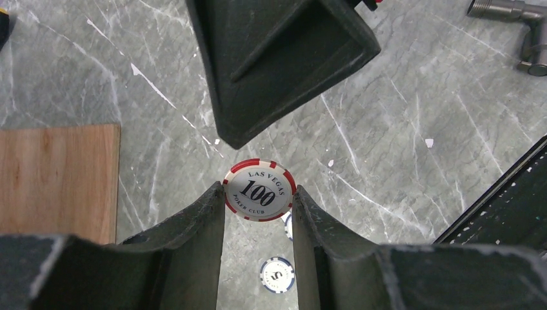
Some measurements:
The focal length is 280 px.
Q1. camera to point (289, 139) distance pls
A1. Roughly 0.332 meters.

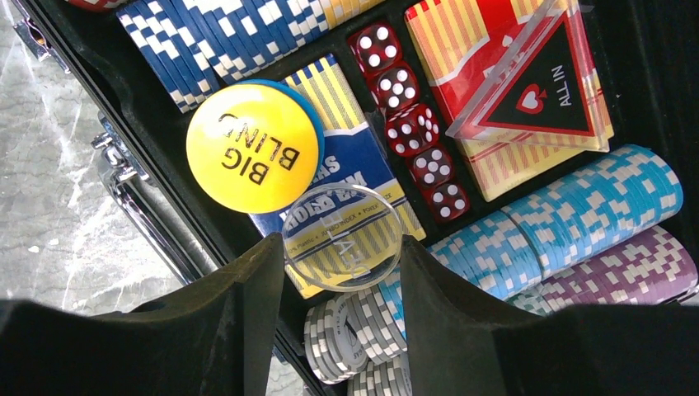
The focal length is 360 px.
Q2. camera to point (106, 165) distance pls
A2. Roughly 0.149 meters.

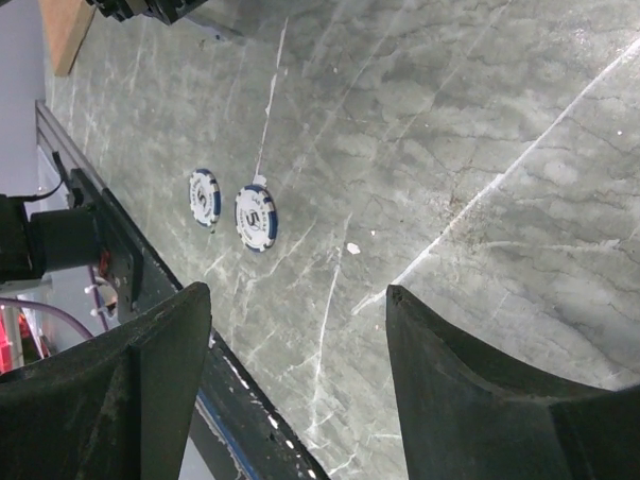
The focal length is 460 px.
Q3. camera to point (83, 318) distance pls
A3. Roughly 0.606 meters.

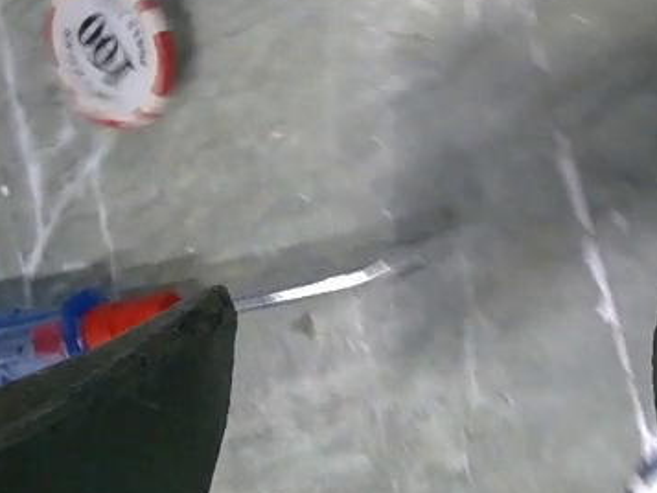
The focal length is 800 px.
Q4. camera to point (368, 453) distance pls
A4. Roughly 0.236 meters.

